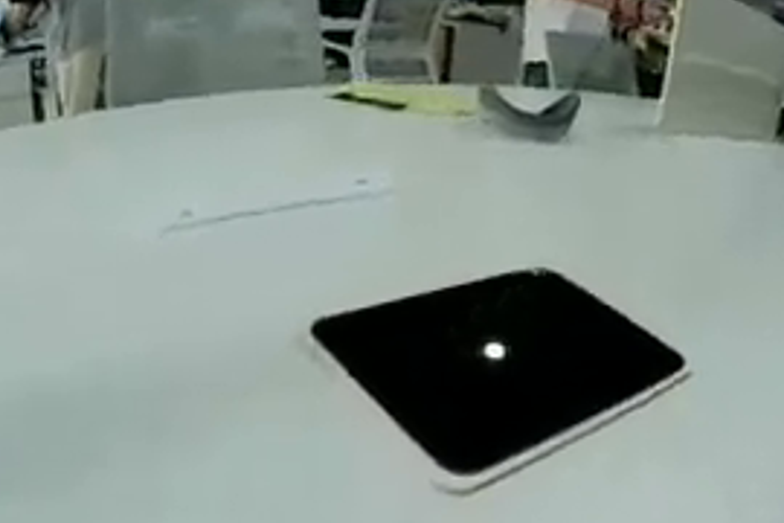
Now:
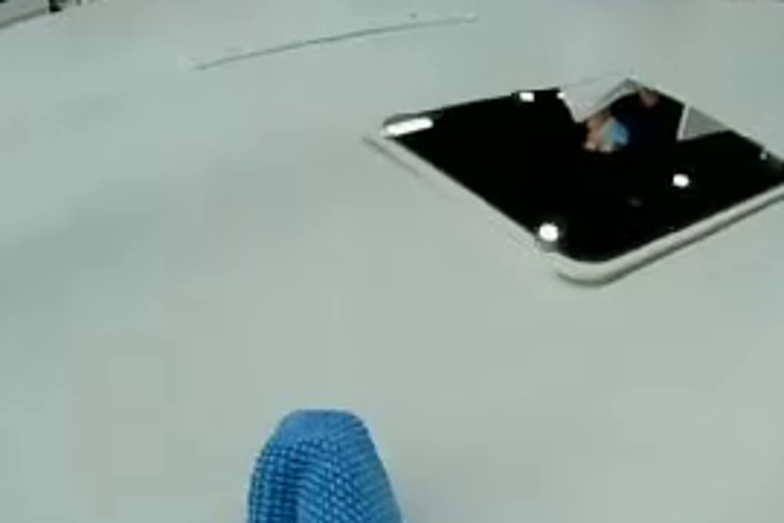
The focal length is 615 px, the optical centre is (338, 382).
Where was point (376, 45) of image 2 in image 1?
[321, 218]
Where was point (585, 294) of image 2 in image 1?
[456, 503]
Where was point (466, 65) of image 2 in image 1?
[404, 245]
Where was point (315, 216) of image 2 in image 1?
[245, 417]
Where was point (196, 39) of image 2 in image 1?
[161, 190]
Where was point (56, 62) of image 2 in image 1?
[34, 192]
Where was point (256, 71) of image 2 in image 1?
[212, 242]
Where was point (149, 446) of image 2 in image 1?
out of view
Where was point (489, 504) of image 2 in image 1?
out of view
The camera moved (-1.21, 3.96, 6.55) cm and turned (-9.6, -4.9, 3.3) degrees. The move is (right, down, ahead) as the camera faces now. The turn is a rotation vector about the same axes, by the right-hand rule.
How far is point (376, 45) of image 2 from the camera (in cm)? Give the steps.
In image 1: (321, 218)
Lens distortion: too large to triangulate
Estimated depth ≈ 45.9 cm
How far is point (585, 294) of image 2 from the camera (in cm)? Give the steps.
In image 1: (456, 503)
Lens distortion: too large to triangulate
Estimated depth ≈ 22.2 cm
